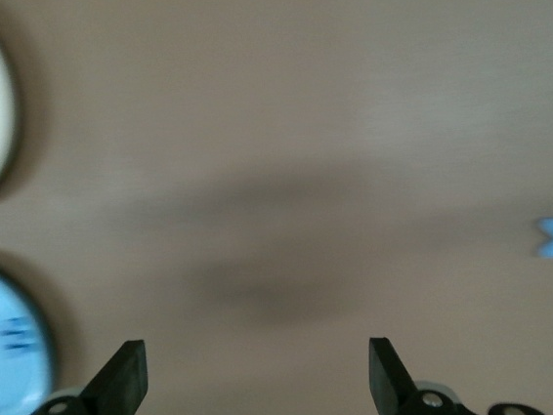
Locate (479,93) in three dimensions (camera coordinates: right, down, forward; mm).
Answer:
(141, -80, 259)

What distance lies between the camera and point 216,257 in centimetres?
32.0

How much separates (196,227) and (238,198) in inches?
1.77

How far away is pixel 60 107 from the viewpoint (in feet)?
1.096

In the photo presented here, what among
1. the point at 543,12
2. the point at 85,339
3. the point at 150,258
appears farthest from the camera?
the point at 85,339

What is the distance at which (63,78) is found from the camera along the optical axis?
1.080 feet

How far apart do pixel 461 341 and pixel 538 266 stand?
7.8 cm

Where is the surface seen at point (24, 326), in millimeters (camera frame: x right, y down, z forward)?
(-241, 114, 364)

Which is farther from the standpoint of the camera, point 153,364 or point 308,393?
point 153,364

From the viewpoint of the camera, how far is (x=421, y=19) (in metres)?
0.260

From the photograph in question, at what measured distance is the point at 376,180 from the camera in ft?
0.925

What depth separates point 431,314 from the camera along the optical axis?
0.939 feet

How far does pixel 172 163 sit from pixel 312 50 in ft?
0.472

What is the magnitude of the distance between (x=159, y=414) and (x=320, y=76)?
33.3cm

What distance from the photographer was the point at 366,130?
27.9 cm

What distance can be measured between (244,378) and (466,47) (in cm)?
31.3

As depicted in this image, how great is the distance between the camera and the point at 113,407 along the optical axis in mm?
121

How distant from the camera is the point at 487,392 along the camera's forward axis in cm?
28.5

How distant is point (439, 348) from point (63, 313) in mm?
338

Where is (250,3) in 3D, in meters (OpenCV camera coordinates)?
(-0.020, -0.155, 0.285)

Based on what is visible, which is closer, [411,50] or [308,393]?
[411,50]

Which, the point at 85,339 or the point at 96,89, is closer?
the point at 96,89

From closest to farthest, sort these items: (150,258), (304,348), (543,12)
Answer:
1. (543,12)
2. (304,348)
3. (150,258)
